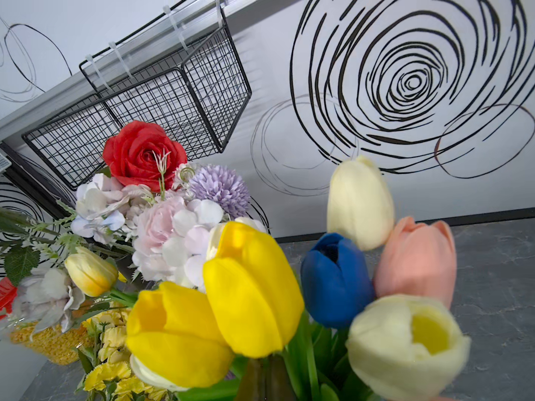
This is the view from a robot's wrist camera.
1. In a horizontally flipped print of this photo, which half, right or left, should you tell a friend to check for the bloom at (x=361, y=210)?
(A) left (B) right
(A)
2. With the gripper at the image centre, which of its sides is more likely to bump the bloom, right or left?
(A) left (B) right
(B)
